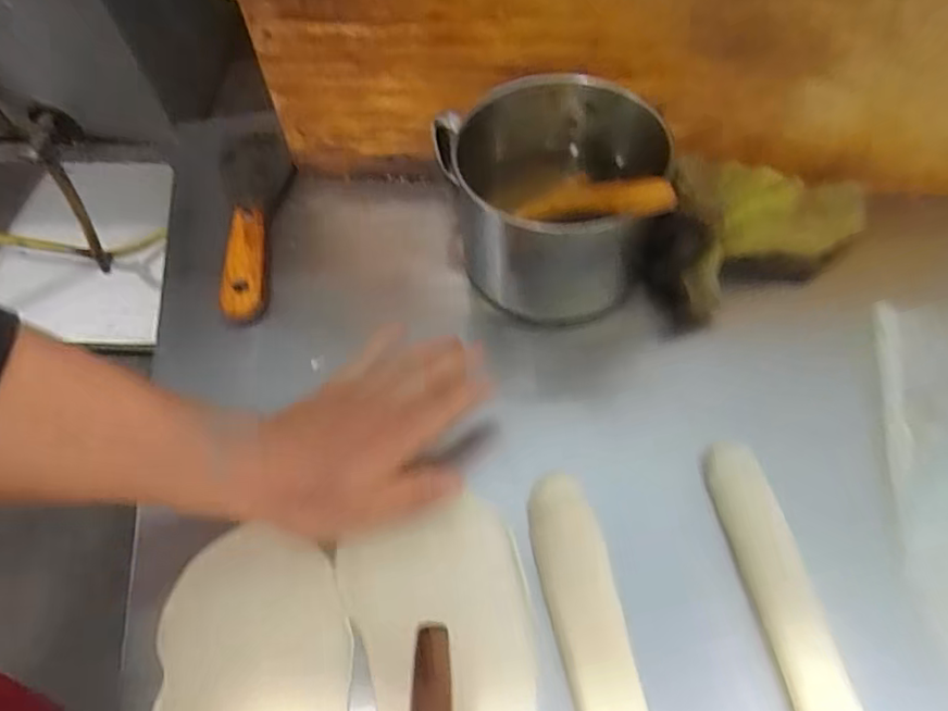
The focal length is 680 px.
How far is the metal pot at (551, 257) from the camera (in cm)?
48.5
